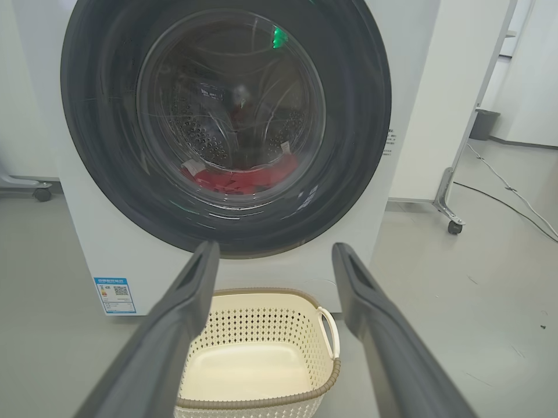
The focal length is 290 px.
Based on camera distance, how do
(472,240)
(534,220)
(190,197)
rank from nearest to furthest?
(190,197) → (472,240) → (534,220)

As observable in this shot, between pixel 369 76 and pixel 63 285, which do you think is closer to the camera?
pixel 369 76

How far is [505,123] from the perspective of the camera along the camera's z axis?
8.834 ft

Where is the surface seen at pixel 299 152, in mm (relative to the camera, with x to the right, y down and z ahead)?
(35, -95, 493)

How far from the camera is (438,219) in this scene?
1.22 m

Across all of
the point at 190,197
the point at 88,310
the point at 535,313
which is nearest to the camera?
the point at 190,197

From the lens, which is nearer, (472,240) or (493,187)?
(472,240)

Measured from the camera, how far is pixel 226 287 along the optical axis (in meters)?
0.58

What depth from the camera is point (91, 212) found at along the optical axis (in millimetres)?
486

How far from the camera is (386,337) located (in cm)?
6.5

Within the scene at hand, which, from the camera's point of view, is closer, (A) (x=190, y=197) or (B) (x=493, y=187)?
(A) (x=190, y=197)

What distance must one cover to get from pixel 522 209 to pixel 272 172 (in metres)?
1.52

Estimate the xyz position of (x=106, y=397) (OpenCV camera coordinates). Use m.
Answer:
(-0.033, 0.036, 0.052)

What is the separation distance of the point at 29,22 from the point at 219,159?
312 millimetres

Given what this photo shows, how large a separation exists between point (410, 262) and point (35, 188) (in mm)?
1423

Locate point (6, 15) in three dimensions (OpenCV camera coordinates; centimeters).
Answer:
(-82.4, -58.9, 82.8)

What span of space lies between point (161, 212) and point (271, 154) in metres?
0.21

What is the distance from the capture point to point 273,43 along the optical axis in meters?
0.41

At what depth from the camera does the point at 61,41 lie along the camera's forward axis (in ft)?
1.24

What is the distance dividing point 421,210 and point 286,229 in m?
1.03

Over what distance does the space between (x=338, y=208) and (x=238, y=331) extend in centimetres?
32.8

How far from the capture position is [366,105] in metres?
0.41

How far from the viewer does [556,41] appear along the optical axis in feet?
7.66
